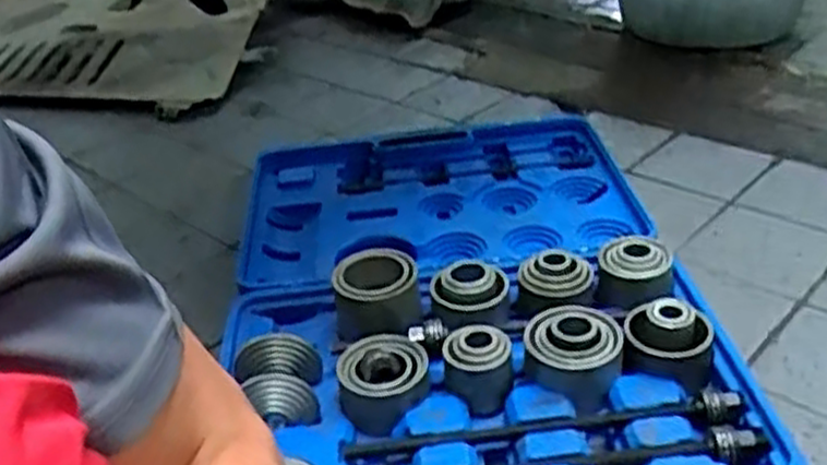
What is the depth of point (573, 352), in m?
0.768
